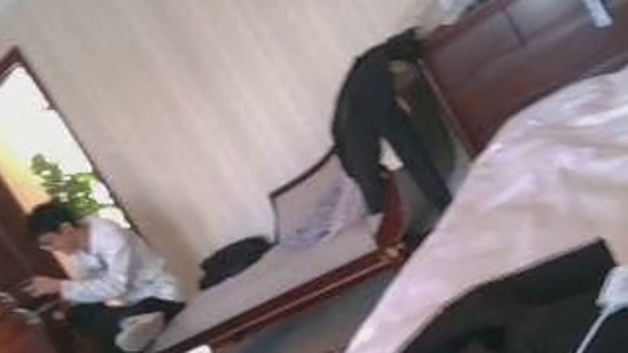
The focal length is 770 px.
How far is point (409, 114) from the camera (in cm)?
284.7
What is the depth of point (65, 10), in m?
4.17
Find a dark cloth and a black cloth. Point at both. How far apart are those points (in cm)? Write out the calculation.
Dark cloth: at (228, 261), depth ≈ 410.9 cm
Black cloth: at (367, 118), depth ≈ 283.9 cm
Difference across the image ≈ 84.2 cm
Depth difference = 410.9 − 283.9 = 127.0 cm
Straight-line distance = √(difference across the image² + depth difference²) = √(84.2² + 127.0²) = 152.4 cm
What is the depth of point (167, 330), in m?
3.79
